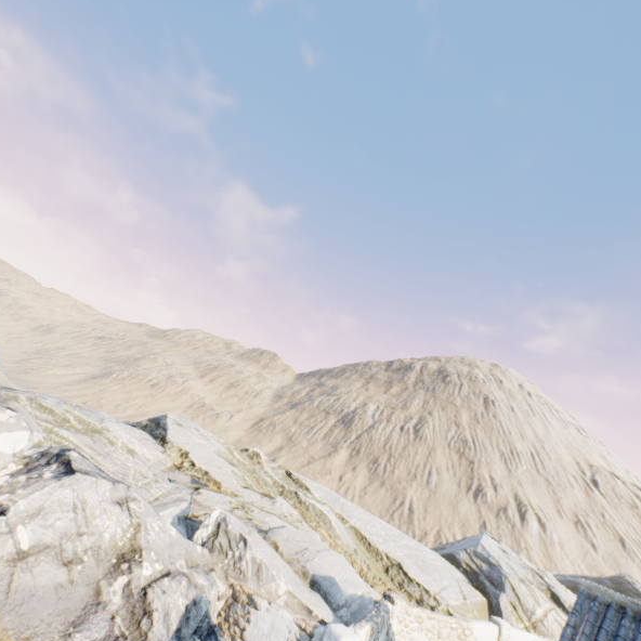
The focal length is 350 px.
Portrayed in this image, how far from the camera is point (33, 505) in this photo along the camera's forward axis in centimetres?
723

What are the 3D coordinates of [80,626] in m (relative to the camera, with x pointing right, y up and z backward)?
(-4.73, -6.08, -6.72)

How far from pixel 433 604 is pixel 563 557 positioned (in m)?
39.6

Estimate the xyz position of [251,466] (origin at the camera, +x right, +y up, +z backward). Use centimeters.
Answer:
(-407, -877, -2040)

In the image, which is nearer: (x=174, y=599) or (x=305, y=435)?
(x=174, y=599)

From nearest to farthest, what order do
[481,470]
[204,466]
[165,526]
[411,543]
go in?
[165,526] → [204,466] → [411,543] → [481,470]

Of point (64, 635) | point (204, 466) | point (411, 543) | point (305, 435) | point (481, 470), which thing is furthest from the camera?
point (305, 435)

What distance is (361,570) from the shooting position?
17.2 meters

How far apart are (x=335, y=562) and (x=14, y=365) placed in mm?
97160

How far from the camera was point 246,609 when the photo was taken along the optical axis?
944 cm

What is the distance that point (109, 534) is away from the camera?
320 inches

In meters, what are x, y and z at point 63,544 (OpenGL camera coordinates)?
(-5.49, -4.82, -7.30)

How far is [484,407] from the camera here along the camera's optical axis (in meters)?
74.1

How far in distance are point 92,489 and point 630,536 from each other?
228ft

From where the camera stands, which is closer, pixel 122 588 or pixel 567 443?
pixel 122 588

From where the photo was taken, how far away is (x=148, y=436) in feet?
60.4

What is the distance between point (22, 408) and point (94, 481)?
252cm

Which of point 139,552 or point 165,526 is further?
point 165,526

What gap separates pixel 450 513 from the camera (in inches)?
1868

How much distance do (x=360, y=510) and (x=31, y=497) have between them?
716 inches

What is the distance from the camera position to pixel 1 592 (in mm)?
6205

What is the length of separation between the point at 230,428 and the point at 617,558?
61115 mm

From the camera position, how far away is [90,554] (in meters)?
7.59
